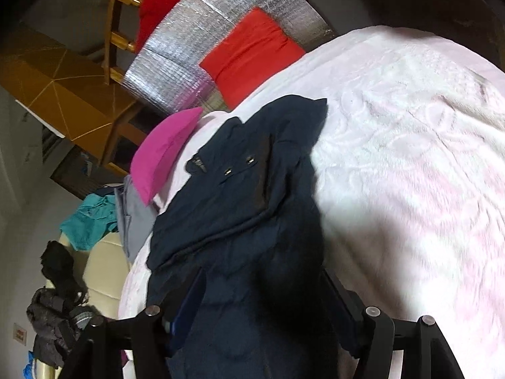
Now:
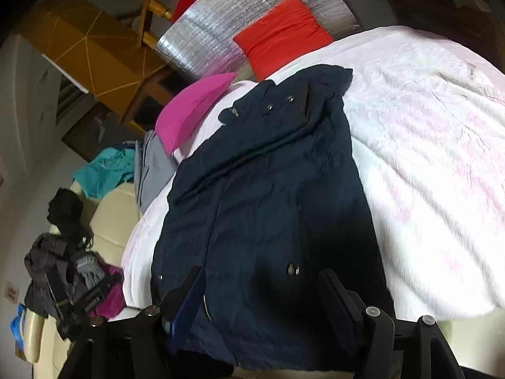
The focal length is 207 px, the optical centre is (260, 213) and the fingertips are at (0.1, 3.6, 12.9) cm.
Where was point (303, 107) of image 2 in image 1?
[263, 180]
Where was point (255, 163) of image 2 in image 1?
[218, 248]
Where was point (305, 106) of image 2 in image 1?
[264, 177]
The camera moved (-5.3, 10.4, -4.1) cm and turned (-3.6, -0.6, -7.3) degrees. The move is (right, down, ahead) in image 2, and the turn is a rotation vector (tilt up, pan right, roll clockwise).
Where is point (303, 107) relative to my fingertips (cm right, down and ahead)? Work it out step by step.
Match in image 1: (263, 180)
Lens distortion: too large to triangulate
Depth by eye ≈ 26.7 cm
Right of the camera ≈ 6.4 cm
Down from the camera ≈ -15.3 cm
Offset = (right, down, depth) − fingertips = (6.4, -15.3, 26.7) − (0.1, 3.6, 12.9) = (6.3, -18.9, 13.8) cm
Between the fingers? no
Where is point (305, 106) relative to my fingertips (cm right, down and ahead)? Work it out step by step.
Match in image 1: (264, 177)
Lens distortion: too large to triangulate
Depth by eye ≈ 26.9 cm
Right of the camera ≈ 6.6 cm
Down from the camera ≈ -15.7 cm
Offset = (right, down, depth) − fingertips = (6.6, -15.7, 26.9) − (0.1, 3.6, 12.9) = (6.5, -19.3, 14.0) cm
Between the fingers? no
